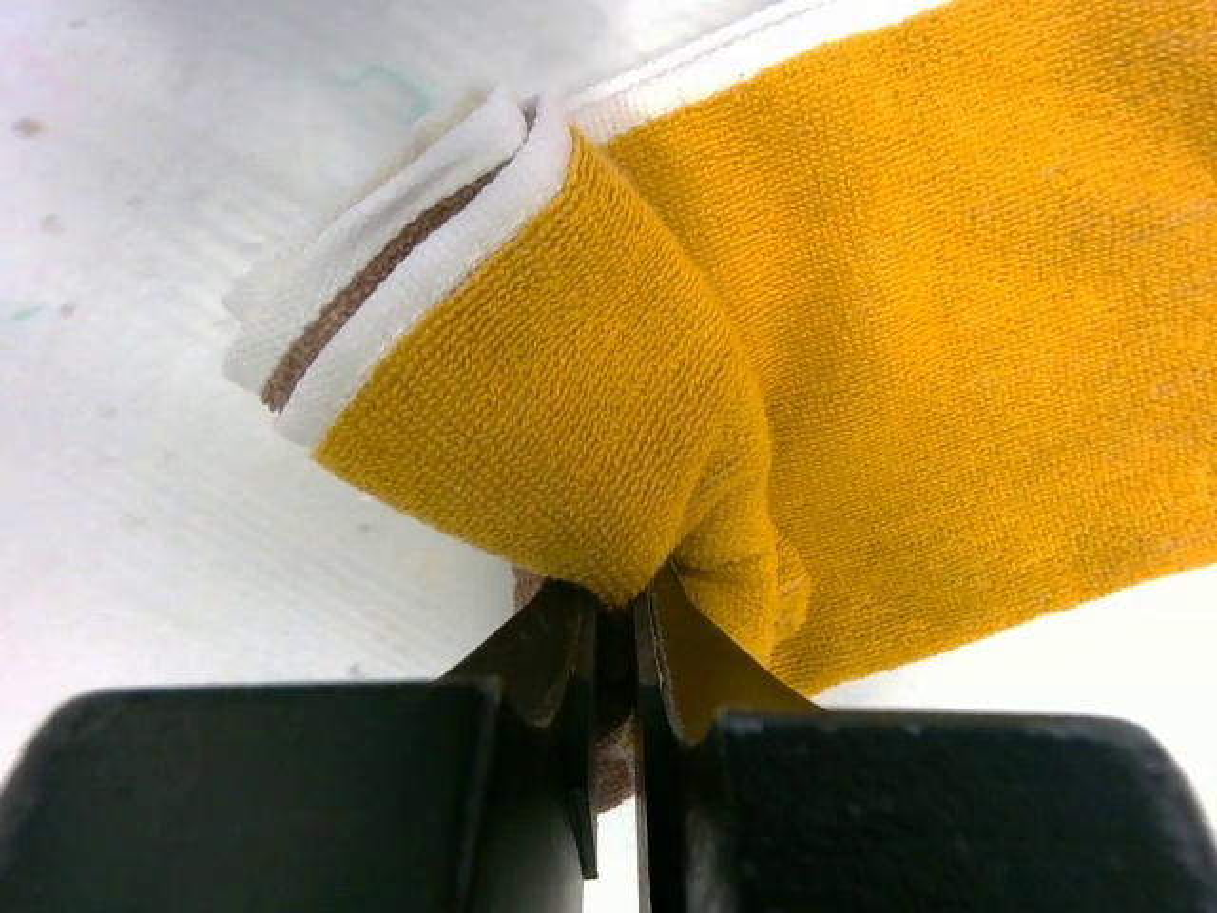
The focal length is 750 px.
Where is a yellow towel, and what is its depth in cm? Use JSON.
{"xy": [847, 341], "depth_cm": 14.0}
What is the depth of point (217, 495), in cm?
15.5
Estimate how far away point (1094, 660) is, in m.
0.182
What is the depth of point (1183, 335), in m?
0.143
